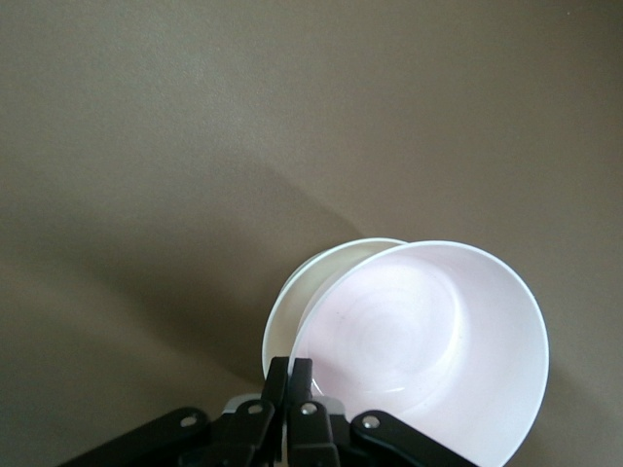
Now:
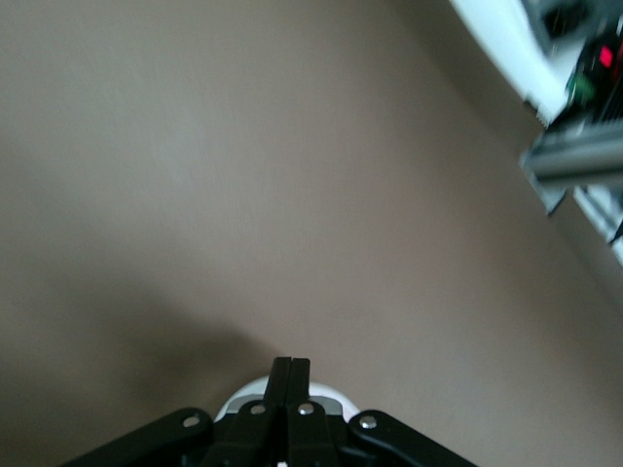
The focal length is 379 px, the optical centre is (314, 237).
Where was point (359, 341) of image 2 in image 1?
[455, 187]
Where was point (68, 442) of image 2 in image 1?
[133, 306]
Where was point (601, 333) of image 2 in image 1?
out of view
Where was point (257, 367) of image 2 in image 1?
[337, 219]
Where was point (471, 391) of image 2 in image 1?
[591, 249]
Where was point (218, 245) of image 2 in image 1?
[276, 65]
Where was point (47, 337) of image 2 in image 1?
[90, 184]
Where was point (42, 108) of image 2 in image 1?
out of view
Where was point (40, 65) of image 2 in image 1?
out of view
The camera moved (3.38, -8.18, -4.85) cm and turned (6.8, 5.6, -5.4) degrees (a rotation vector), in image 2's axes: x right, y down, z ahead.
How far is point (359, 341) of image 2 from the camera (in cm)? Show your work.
Match in image 1: (455, 187)
Lens distortion: small
Without the rotation = (455, 187) rotated by (-6.8, -5.6, 5.4) degrees = (415, 244)
Disparity in y = 244 − 341 = -97 px
Pixels from centre = 244 − 237 = 7 px
Depth = (focal length × move down − pixels from centre × move ahead) ÷ disparity = (379 × (-8.18) − 7 × (-4.85)) ÷ (-97) = (-3100.22 − (-33.95)) ÷ (-97) = -3066.27 ÷ (-97) = 31.6 cm
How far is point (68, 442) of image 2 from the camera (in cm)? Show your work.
Match in image 1: (133, 306)
Lens distortion: small
Without the rotation = (133, 306) rotated by (-6.8, -5.6, 5.4) degrees = (71, 338)
Disparity in y = 338 − 442 = -104 px
Pixels from centre = 338 − 237 = 101 px
Depth = (focal length × move down − pixels from centre × move ahead) ÷ disparity = (379 × (-8.18) − 101 × (-4.85)) ÷ (-104) = (-3100.22 − (-489.85)) ÷ (-104) = -2610.37 ÷ (-104) = 25.1 cm
